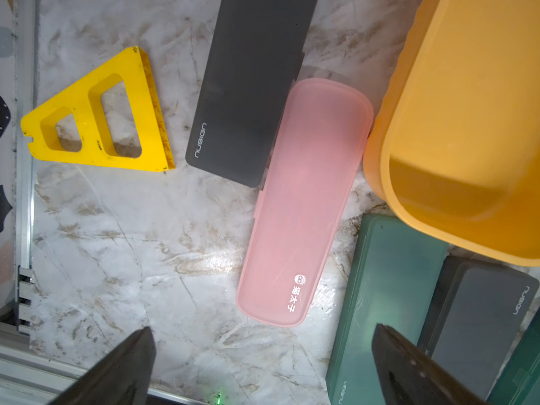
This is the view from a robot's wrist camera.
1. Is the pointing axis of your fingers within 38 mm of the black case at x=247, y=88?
No
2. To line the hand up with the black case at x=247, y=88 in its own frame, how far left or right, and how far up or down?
Go 1.3 cm left and 8.7 cm up.
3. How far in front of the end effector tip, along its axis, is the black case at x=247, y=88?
Looks like 13.9 cm.
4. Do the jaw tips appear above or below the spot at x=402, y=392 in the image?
The jaw tips appear above the spot at x=402, y=392 in the image.
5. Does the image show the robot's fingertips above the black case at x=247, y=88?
No.
